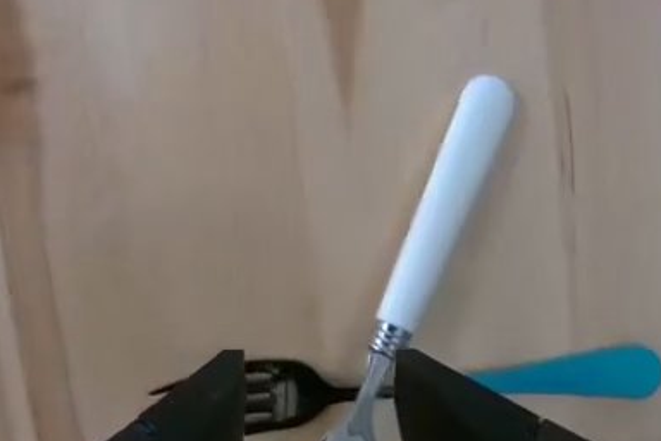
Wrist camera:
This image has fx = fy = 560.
Q: how long the handle at (484, 111) in real life
Tell me briefly.
A: Roughly 0.086m.
Q: How far away does the handle at (484, 111) sit from the point where this was shot? Tell me briefly.
A: 0.176m from the camera.
